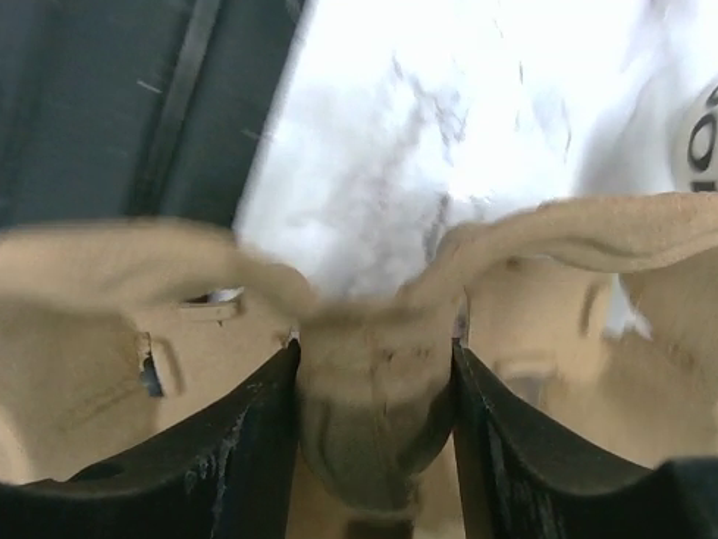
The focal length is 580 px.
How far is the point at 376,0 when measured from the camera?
19.9cm

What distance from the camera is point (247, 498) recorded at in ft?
0.311

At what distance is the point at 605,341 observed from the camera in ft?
0.537

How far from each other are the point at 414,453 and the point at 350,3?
0.151 metres

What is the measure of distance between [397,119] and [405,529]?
13.3 centimetres

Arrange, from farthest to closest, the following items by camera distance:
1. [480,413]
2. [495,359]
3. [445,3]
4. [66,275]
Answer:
[445,3] > [495,359] > [66,275] > [480,413]

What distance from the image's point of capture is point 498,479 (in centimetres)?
7.8

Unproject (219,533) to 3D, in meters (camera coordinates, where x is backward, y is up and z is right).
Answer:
(-0.081, -0.037, -0.020)

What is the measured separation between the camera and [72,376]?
0.499 ft

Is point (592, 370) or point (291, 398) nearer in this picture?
point (291, 398)

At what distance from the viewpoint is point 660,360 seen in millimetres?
157

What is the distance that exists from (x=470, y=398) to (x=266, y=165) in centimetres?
12.6

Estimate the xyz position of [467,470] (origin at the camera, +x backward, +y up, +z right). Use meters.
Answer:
(-0.111, -0.040, 0.022)

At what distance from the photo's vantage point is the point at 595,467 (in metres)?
0.072

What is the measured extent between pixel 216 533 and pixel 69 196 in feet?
0.535

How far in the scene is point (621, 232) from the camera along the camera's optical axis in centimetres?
11.2

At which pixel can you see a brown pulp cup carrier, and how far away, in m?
(660, 285), 0.149 m

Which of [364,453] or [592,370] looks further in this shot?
[592,370]
